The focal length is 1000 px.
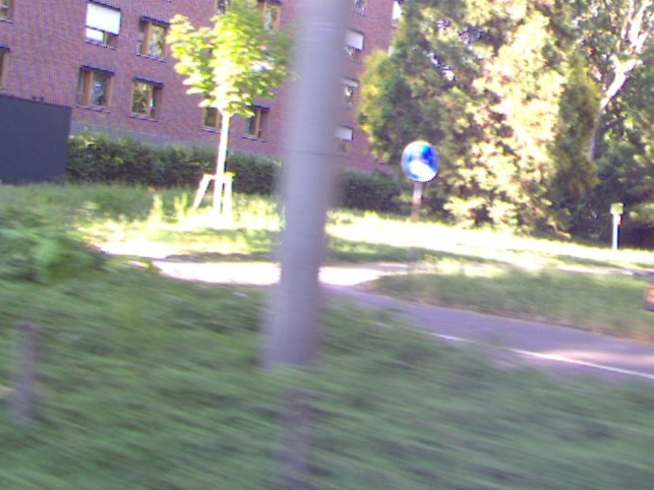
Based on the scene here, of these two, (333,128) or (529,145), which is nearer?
(333,128)

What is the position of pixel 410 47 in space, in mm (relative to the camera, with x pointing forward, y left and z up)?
(44125, -3762, 8435)

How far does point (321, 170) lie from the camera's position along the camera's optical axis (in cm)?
503

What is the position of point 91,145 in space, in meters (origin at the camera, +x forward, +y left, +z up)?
(40.57, 9.05, 3.75)

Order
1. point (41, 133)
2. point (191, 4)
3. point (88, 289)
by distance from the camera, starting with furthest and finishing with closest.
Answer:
1. point (191, 4)
2. point (41, 133)
3. point (88, 289)

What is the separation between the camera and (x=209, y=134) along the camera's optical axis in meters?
56.4

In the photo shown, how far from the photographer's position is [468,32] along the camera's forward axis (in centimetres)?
4075

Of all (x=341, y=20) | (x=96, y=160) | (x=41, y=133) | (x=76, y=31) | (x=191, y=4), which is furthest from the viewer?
(x=191, y=4)

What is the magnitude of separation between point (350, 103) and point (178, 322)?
1.74 metres

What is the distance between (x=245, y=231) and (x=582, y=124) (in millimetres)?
30121

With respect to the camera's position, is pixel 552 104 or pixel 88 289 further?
pixel 552 104

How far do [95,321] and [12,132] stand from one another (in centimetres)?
2888

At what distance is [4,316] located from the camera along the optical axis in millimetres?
5775

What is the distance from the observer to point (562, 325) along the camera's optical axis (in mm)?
12829

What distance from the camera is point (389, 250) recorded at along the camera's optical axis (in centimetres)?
2125

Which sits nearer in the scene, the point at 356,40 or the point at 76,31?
the point at 356,40

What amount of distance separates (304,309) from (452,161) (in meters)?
33.8

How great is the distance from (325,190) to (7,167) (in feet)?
97.0

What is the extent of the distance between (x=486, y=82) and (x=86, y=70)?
20647mm

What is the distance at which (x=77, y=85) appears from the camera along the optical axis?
49.5 m

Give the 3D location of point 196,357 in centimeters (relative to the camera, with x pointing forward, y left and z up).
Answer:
(512, 63, -54)

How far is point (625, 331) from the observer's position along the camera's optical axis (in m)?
12.3

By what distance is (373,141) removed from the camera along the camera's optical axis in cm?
4272
